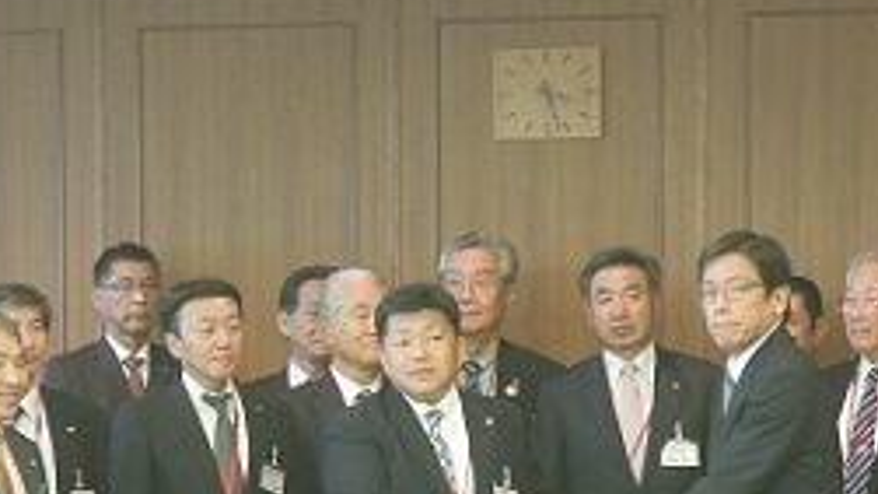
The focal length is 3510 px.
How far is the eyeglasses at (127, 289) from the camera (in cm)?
925.0
